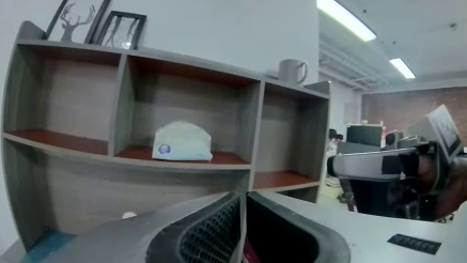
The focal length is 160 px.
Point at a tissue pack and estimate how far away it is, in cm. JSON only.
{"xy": [183, 142], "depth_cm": 33.3}
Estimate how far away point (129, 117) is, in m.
0.362
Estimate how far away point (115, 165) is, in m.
0.364
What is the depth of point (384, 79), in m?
3.477
